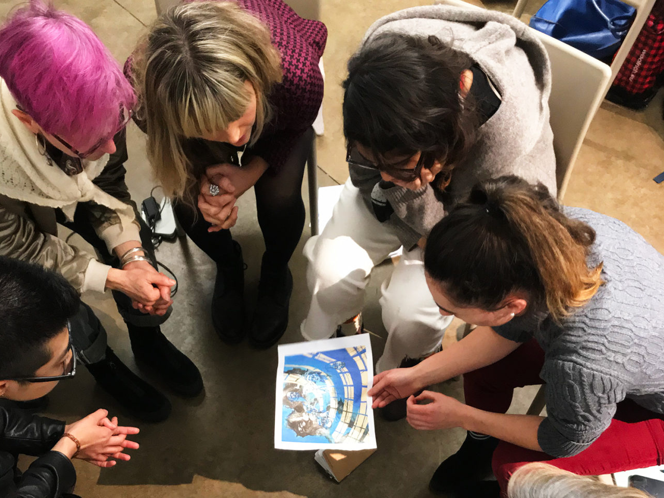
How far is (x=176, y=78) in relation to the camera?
1094 mm

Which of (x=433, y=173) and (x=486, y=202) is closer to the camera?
(x=486, y=202)

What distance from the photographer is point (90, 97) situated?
1015 mm

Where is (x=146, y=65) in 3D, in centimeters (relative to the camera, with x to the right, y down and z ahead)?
(-39, -39, 114)

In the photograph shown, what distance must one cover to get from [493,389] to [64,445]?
1.02 m

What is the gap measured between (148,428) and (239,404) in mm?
283

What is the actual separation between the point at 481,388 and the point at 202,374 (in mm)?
899

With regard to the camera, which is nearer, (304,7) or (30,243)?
(30,243)

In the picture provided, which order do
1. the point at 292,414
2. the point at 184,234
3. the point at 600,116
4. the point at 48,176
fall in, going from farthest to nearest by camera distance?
the point at 600,116 → the point at 184,234 → the point at 292,414 → the point at 48,176

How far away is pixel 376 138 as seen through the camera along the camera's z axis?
1085mm

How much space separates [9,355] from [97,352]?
18.7 inches

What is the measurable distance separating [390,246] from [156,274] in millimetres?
643

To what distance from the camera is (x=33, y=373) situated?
104cm

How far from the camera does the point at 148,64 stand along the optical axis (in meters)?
1.13

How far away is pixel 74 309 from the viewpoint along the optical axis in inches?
42.8

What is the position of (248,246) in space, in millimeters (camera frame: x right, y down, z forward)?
(-317, -9, 2050)

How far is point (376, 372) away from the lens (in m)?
1.67

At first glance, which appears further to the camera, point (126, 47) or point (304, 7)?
point (126, 47)

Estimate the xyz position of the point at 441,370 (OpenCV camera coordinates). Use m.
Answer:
(0.27, 0.31, 1.36)

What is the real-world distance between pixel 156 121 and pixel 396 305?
2.46ft

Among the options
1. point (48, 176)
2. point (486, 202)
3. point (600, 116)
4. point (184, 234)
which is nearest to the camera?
point (486, 202)

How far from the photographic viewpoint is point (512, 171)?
1.23 meters

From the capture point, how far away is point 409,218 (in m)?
1.39
